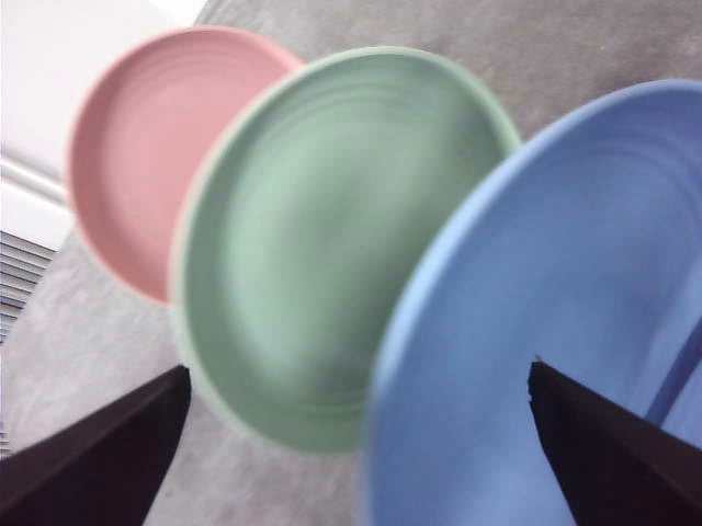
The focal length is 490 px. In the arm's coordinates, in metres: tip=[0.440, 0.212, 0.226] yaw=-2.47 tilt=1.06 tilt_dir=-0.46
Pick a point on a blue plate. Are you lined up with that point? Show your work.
Blue plate: at (558, 319)
Where the gripper would land if it went straight down: (583, 474)
Error right in the picture ≈ 0.033 m, after correcting for the viewing angle (in raw pixels, the point is left of the landing spot)
Error up in the picture ≈ 0.032 m
Picture right, in the arm's axes = (cos(yaw), sin(yaw)) = (cos(-2.47), sin(-2.47)) = (-0.783, -0.622)
Picture up, in the arm's axes = (-sin(yaw), cos(yaw)) = (0.622, -0.783)
Move = error right × picture right + error up × picture up = 0.033 × (-0.783, -0.622) + 0.032 × (0.622, -0.783) = (-0.006, -0.046) m
New position = tip + move = (0.440, 0.212) + (-0.006, -0.046) = (0.434, 0.166) m
Length of the move = √((-0.006)² + (-0.046)²) = 0.046 m
Lined up (within 0.02 m)? 0.046 ≥ 0.02, so no
